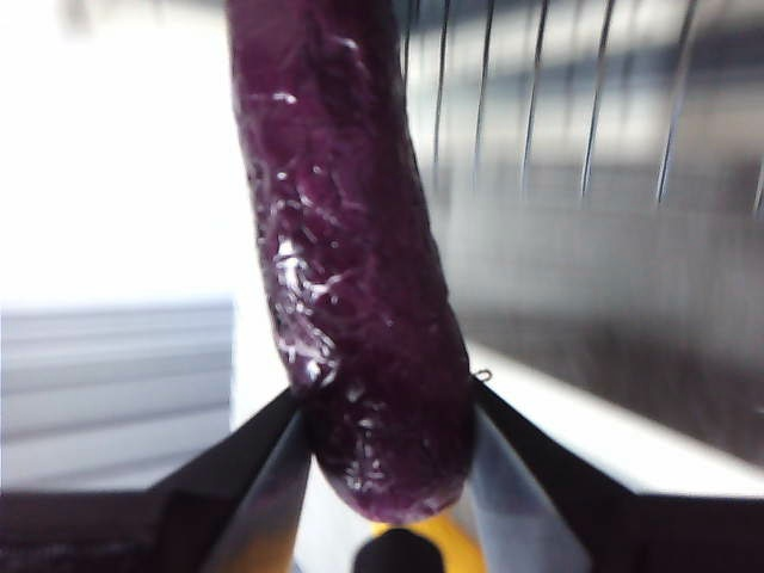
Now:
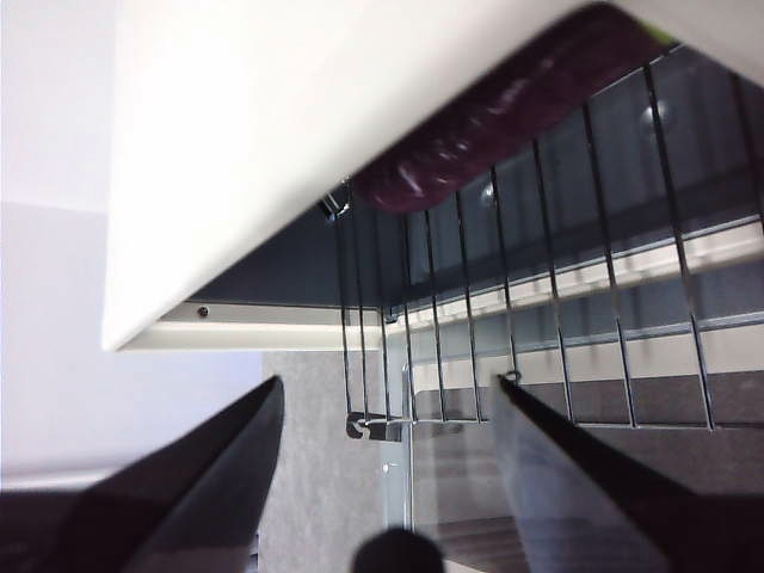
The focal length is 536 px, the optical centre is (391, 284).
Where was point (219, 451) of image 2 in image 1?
on the gripper
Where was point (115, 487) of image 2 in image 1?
on the gripper
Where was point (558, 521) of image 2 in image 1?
on the gripper
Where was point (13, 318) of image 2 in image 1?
out of view
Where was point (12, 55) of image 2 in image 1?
out of view
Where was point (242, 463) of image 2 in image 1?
on the gripper
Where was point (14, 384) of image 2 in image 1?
out of view
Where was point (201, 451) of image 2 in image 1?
on the gripper
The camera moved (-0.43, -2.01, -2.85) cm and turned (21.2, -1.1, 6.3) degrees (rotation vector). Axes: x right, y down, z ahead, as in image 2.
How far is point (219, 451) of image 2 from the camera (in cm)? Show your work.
In image 1: it moves with the camera, so can't triangulate
Estimated depth: about 9.1 cm
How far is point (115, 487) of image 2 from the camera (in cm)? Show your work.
In image 1: it moves with the camera, so can't triangulate
Estimated depth: about 7.5 cm
